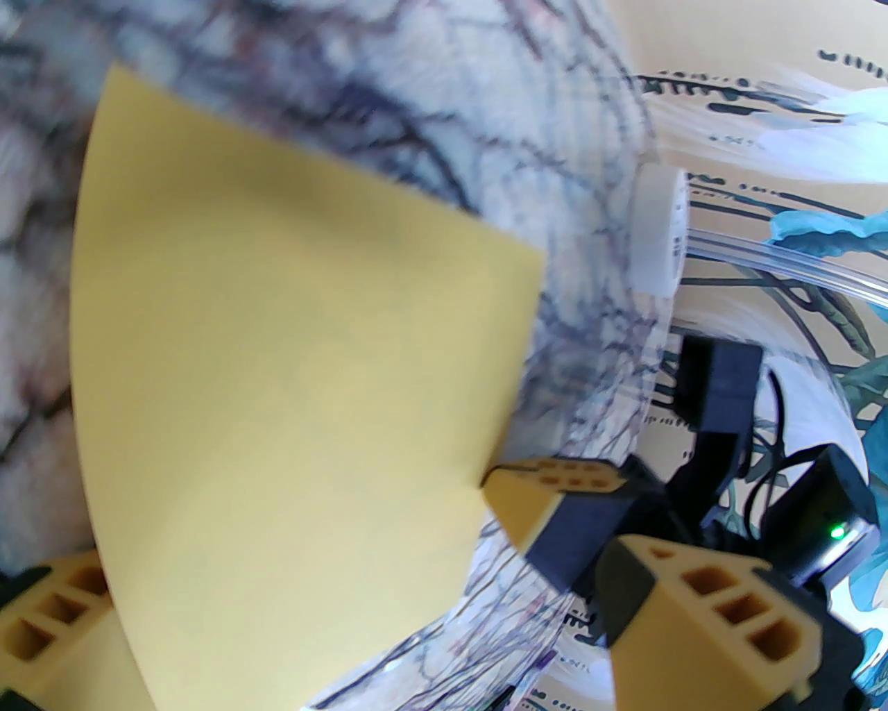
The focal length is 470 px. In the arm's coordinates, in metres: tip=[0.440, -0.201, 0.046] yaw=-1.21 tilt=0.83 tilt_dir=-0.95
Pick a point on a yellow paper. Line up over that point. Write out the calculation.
Yellow paper: pixel (300, 339)
Spot straight below the gripper: (275, 488)
Offset right in the picture ≈ 0.011 m
Offset up in the picture ≈ 0.038 m
Picture right, in the arm's axes = (cos(yaw), sin(yaw)) = (cos(-1.21), sin(-1.21)) = (0.353, -0.936)
Picture up, in the arm's axes = (-sin(yaw), cos(yaw)) = (0.936, 0.353)
Move = offset right * picture right + offset up * picture up = 0.011 * (0.353, -0.936) + 0.038 * (0.936, 0.353) = (0.039, 0.003) m
Goal = tip + move = (0.440, -0.201) + (0.039, 0.003) = (0.479, -0.198) m
Length of the move = sqrt(0.039^2 + 0.003^2) = 0.039 m
Already lined up (within 0.02 m)? 0.039 >= 0.02, so no
